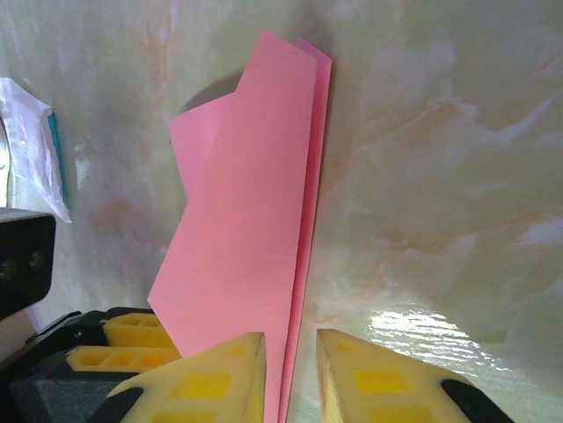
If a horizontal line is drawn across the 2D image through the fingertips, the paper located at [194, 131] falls above it.
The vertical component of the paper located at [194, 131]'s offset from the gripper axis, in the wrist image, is 4.3cm up.
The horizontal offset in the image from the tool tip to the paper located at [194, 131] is 3.9cm left.
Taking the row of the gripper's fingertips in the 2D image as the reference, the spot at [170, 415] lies below it.
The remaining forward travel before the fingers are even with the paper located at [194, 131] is 7.3cm.
